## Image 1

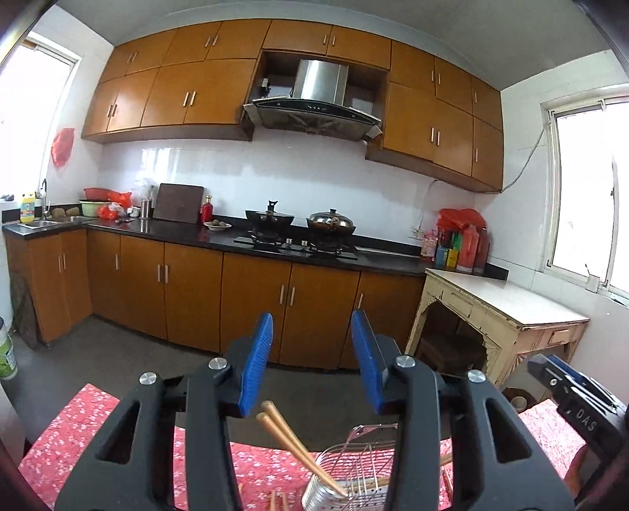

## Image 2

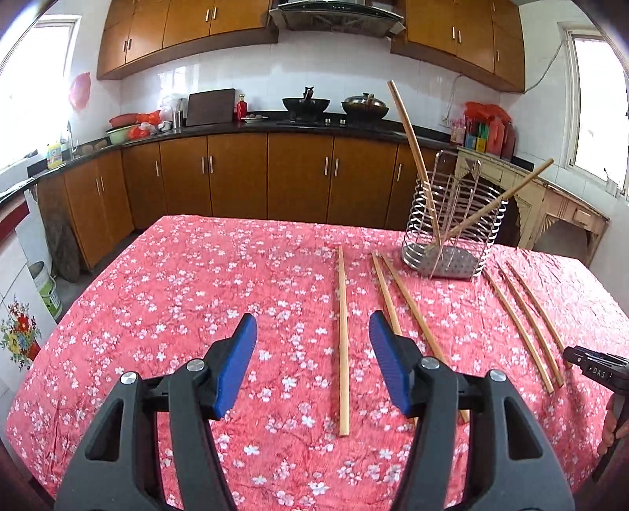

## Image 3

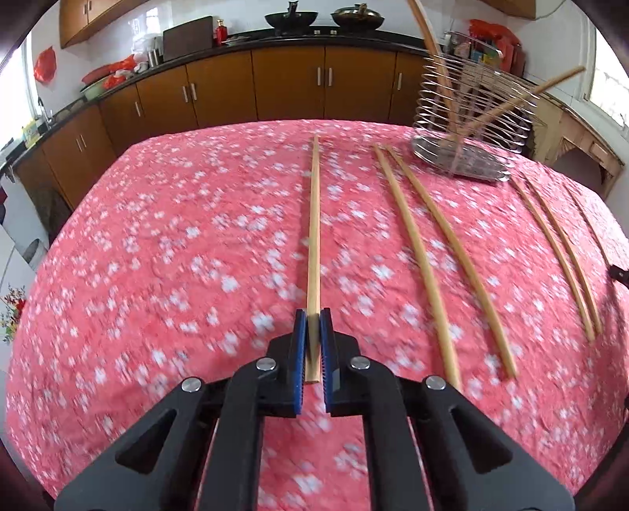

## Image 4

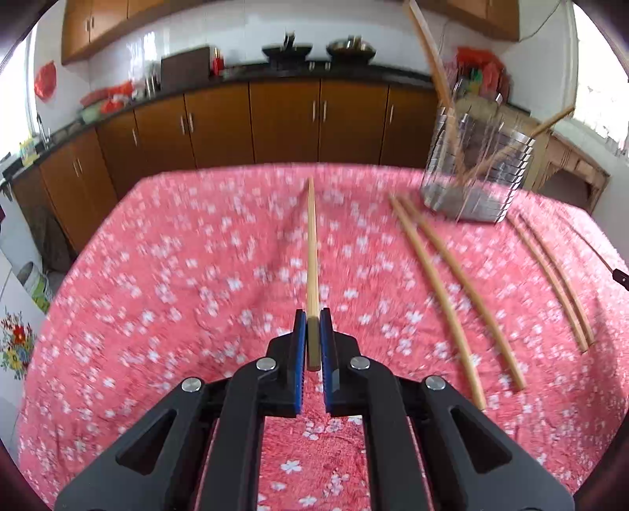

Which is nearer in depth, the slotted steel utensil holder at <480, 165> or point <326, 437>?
point <326, 437>
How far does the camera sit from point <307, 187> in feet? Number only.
1.0
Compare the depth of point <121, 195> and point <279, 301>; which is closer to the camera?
point <279, 301>
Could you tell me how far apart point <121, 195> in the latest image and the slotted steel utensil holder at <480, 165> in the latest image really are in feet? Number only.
6.6
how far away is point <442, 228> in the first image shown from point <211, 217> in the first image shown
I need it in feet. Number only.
6.0
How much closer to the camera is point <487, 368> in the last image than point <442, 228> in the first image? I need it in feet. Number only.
5.4
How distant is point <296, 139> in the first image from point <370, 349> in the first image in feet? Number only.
6.1
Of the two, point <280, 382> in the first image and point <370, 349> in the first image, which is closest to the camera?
point <370, 349> in the first image
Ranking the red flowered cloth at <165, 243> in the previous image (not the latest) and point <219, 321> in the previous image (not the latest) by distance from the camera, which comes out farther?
red flowered cloth at <165, 243> in the previous image (not the latest)
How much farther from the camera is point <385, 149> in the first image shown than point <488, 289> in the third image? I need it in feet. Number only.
4.2
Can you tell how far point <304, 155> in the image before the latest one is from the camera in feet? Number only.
0.8
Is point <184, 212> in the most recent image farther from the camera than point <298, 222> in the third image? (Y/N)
Y.
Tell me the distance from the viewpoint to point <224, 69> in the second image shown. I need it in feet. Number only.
4.7
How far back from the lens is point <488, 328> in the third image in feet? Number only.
0.4
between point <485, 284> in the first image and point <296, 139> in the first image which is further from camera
point <296, 139> in the first image
